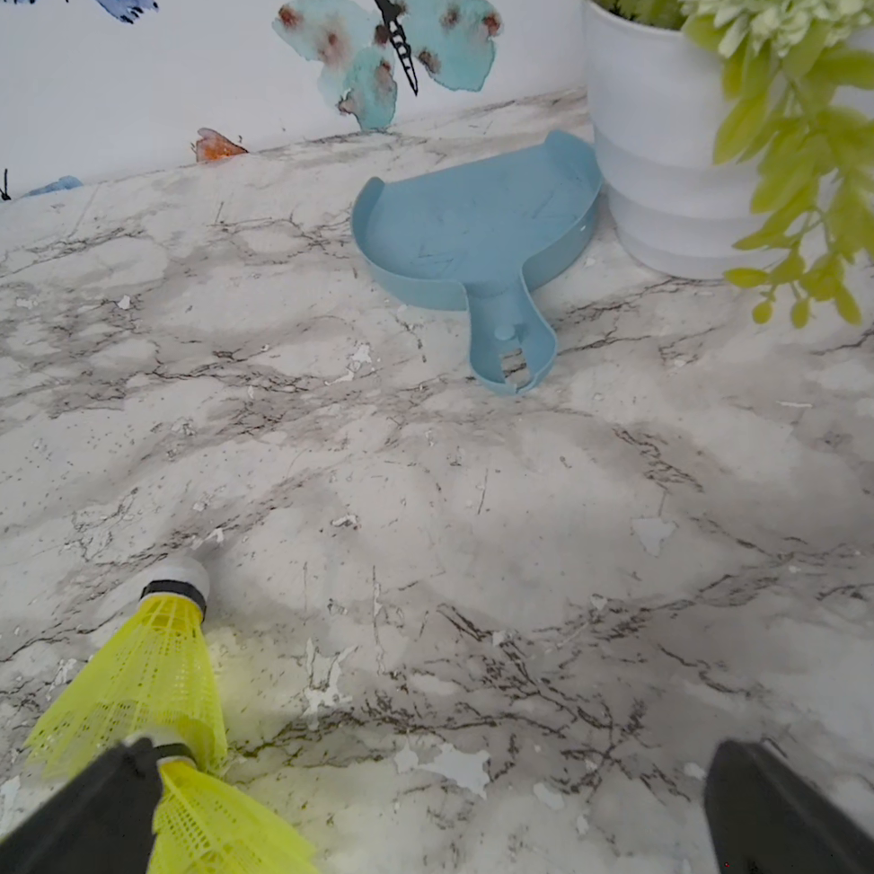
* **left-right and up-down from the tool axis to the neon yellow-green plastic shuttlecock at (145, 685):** Left: 8.7 centimetres, down: 6.3 centimetres
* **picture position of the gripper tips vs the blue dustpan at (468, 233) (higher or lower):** Lower
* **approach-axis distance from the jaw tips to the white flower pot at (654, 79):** 19.1 centimetres
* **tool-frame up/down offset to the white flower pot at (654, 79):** Up: 10.0 centimetres
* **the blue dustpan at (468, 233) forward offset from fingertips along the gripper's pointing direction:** 29.1 centimetres
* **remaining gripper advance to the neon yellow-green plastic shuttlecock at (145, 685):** 7.6 centimetres
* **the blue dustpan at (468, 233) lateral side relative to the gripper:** Right
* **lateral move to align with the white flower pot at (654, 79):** Right: 8.5 centimetres
